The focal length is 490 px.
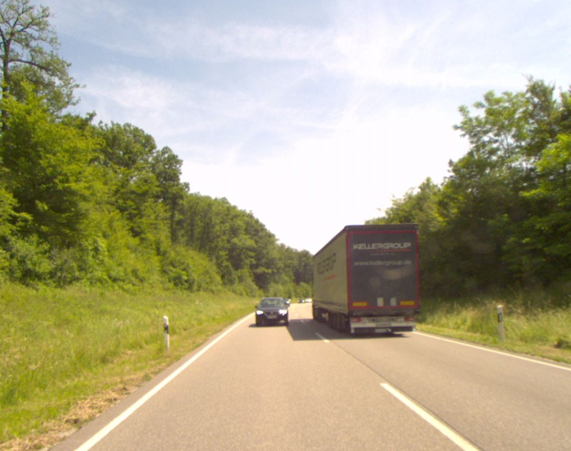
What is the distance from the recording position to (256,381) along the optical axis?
369 inches

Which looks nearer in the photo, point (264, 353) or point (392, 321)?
point (264, 353)

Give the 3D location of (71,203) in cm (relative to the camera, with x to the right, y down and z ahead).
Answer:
(-1044, -97, 2377)

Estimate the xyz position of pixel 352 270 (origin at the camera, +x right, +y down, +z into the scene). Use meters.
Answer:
(2.18, 1.55, 16.30)

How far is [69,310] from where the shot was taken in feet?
61.0

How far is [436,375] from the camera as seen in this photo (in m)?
9.50

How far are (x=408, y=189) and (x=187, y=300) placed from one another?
27080mm

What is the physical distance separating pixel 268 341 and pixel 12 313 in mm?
8469

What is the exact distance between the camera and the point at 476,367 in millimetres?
10435

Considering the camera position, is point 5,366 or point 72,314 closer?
point 5,366

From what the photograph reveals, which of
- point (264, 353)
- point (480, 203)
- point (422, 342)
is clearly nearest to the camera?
point (264, 353)

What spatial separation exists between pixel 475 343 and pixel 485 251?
1856 centimetres

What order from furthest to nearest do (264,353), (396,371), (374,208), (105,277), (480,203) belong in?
(374,208) > (480,203) > (105,277) > (264,353) > (396,371)

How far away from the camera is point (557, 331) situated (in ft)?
48.7

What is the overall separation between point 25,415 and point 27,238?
665 inches

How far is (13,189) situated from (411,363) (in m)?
20.0

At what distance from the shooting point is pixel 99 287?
2604cm

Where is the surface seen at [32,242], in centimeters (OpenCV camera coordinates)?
(-1083, 78, 2061)

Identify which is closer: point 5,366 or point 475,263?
point 5,366

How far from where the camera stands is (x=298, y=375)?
9.86 metres

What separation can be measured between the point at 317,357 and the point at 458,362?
348 cm

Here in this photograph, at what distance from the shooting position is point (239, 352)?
1427cm

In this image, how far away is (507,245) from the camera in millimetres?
26042
